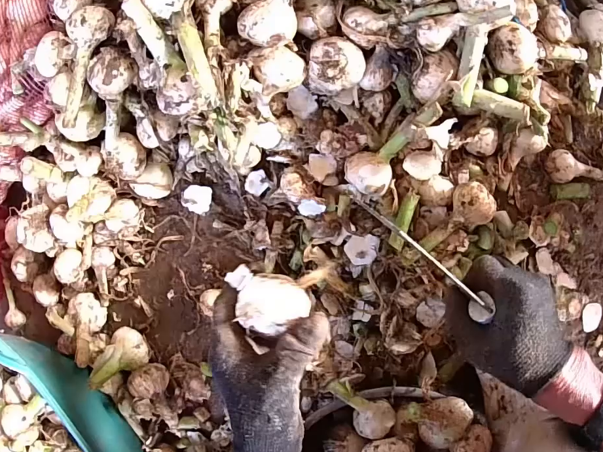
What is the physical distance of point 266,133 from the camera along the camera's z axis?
15.82 inches

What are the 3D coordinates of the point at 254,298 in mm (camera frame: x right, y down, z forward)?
(-33, 49, 273)

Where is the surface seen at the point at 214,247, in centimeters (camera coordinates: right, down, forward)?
(-11.0, 2.6, 50.0)

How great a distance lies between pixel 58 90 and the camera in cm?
33.6

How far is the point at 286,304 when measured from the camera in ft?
0.883

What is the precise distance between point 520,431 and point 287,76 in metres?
0.403

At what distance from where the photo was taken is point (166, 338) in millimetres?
527

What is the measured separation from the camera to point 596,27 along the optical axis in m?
0.317

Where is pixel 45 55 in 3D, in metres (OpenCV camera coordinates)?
(-0.264, -0.178, 0.323)

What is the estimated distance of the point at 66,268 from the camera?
47.0 centimetres

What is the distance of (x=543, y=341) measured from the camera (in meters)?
0.239

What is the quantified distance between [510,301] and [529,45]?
0.245 meters

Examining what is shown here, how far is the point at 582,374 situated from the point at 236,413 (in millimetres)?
256

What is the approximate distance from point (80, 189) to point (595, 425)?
21.93 inches

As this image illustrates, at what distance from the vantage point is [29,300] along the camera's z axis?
58.7 centimetres

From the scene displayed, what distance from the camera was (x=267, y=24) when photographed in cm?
31.0

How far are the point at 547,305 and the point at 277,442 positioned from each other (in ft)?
0.693
